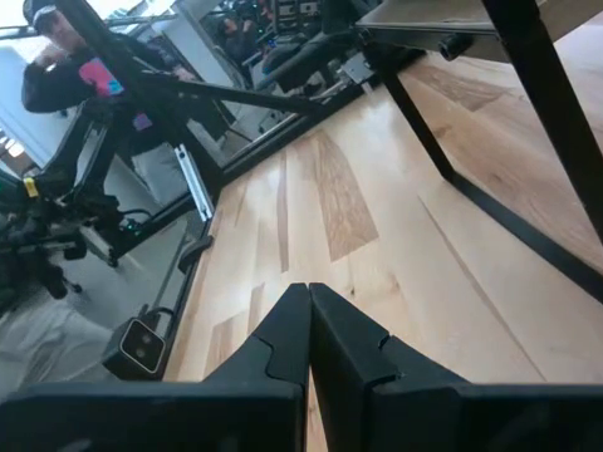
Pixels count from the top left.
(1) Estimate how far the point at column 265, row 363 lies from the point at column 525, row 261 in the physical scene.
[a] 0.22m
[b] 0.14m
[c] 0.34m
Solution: a
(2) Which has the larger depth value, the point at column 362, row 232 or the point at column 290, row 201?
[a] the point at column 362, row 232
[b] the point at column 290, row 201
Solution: b
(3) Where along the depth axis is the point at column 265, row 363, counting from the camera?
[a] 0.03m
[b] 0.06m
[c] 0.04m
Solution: b
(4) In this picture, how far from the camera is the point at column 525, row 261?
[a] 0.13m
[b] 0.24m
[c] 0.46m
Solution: b
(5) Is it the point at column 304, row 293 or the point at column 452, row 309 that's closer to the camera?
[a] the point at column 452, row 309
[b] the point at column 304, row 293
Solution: b
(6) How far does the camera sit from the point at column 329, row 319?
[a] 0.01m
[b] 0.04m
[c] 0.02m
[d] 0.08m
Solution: d
